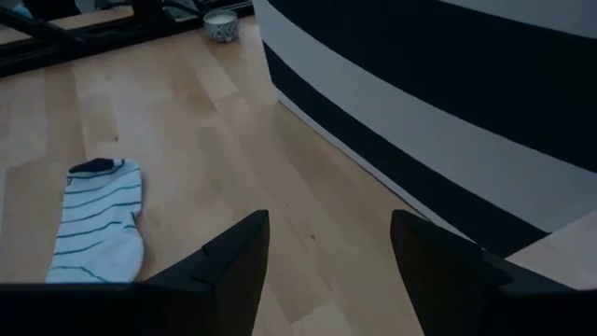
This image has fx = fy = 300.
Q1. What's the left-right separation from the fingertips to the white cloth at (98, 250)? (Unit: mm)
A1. Left: 206 mm.

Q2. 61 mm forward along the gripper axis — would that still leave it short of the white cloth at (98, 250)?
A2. Yep.

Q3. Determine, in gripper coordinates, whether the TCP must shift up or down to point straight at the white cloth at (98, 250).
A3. Down.

